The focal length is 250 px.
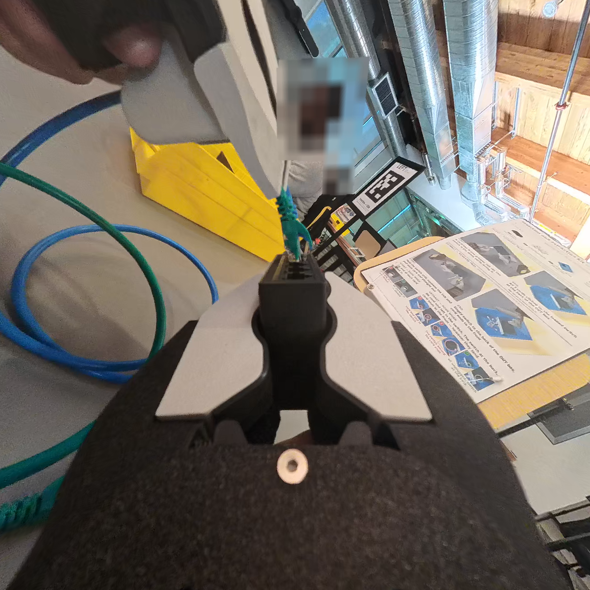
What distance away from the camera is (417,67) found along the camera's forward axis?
320.2cm

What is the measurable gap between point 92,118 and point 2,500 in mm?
462

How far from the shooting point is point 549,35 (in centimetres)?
248.4

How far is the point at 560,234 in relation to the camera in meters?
3.997

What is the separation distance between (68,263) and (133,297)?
50mm

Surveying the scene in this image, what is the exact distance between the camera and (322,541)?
0.040 metres

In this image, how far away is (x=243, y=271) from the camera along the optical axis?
0.414 meters

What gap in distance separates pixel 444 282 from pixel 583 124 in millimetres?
4235

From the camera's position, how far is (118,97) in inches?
5.54

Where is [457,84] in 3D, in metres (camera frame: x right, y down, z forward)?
(1.960, -2.543, 2.993)

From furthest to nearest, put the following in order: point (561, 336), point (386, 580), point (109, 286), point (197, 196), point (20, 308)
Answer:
point (561, 336) > point (197, 196) > point (109, 286) > point (20, 308) > point (386, 580)

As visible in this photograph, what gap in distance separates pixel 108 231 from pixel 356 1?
5421 millimetres

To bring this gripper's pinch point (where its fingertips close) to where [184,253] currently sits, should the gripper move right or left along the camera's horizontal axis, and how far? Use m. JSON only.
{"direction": "left", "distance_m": 0.118}

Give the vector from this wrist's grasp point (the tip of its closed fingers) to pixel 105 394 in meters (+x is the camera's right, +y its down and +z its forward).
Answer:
(-0.117, 0.071, 0.011)

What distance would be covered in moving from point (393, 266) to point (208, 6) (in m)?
0.487

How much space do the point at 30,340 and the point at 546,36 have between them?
14.657 ft

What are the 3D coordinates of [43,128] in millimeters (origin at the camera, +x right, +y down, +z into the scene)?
(-134, -89, 132)

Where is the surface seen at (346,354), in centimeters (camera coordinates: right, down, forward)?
(1.7, 1.9, 7.9)

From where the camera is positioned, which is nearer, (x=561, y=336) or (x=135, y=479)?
(x=135, y=479)

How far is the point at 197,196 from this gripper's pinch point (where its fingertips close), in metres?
0.286

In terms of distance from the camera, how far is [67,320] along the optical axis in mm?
165

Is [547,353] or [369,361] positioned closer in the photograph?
[369,361]

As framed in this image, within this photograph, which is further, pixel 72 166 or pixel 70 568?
pixel 72 166

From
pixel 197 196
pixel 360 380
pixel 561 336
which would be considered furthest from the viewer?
pixel 561 336

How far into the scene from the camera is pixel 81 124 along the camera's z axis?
1.080 feet

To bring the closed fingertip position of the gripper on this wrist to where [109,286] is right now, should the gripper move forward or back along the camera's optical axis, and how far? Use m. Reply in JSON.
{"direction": "forward", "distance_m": 0.062}

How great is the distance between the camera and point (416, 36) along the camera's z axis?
288.5 centimetres
